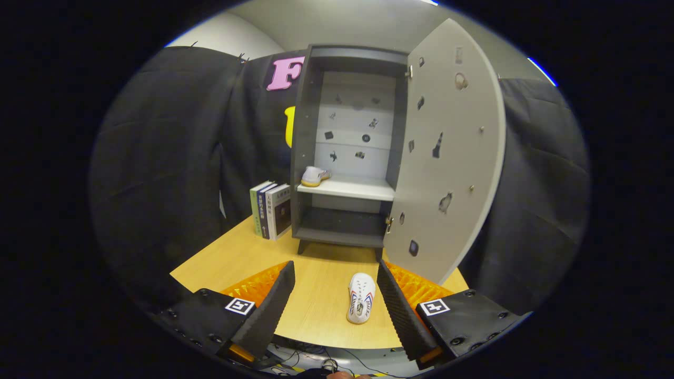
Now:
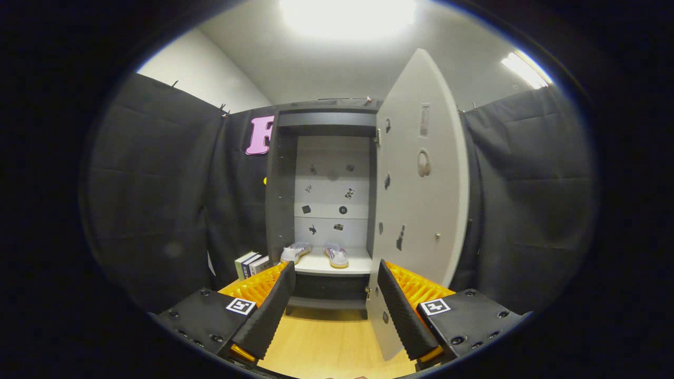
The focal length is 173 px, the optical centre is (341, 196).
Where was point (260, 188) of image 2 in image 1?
[281, 118]
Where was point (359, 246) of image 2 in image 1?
[380, 176]
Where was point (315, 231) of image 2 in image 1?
[336, 158]
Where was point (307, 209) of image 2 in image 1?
[330, 135]
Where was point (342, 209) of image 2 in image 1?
[365, 137]
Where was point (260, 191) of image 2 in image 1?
[281, 121]
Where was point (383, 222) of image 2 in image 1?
[414, 140]
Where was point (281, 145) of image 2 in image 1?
[311, 73]
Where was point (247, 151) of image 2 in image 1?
[268, 88]
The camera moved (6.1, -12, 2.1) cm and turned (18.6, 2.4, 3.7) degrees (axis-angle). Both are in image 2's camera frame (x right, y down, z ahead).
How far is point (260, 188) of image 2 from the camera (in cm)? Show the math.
Match in image 1: (281, 118)
Lens distortion: too large to triangulate
Depth ≈ 87.5 cm
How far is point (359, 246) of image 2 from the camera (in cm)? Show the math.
Match in image 1: (380, 176)
Lens distortion: too large to triangulate
Depth ≈ 77.9 cm
